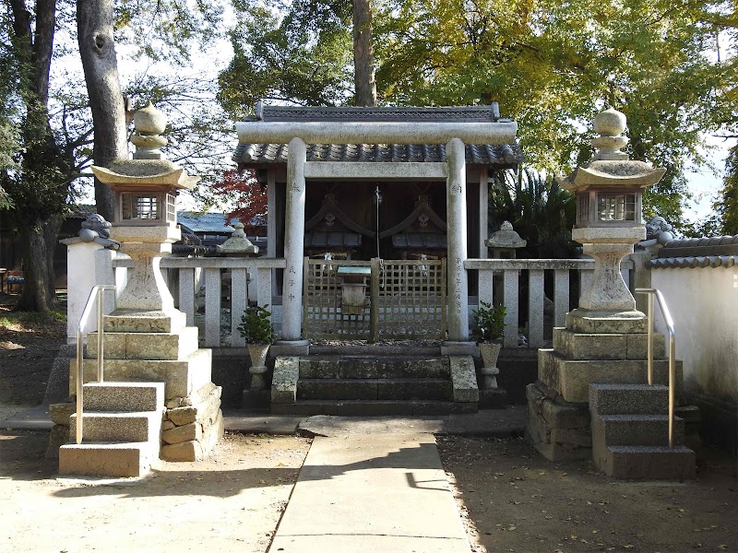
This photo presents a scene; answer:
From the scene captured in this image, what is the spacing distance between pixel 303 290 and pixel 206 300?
3.88 ft

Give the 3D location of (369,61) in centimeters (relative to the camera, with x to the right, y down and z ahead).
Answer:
(1, -514, 1603)

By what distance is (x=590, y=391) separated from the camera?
5.67 m

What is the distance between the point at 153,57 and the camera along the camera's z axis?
18.1 metres

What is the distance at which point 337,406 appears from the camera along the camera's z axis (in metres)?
7.40

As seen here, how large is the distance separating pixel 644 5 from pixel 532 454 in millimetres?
12530

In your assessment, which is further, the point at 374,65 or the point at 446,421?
the point at 374,65

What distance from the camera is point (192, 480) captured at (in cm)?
524

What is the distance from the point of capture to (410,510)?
444 cm

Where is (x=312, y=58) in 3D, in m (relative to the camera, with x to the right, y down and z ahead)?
(-1.66, -6.37, 19.62)

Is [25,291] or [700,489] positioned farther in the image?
[25,291]

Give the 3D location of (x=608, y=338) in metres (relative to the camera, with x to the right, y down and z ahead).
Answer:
(2.08, 0.54, 5.84)

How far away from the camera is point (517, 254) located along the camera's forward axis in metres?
12.6

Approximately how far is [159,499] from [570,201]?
9615mm

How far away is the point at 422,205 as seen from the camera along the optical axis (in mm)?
11680

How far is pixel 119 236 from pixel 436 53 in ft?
43.9

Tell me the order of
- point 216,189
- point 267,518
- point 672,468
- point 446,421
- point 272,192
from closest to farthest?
point 267,518
point 672,468
point 446,421
point 272,192
point 216,189

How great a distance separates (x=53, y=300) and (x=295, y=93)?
8833 millimetres

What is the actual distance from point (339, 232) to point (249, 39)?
1038 cm

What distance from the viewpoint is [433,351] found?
8086mm

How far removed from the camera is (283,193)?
1166cm

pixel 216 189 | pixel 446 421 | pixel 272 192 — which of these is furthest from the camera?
pixel 216 189

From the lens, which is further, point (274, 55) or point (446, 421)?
point (274, 55)
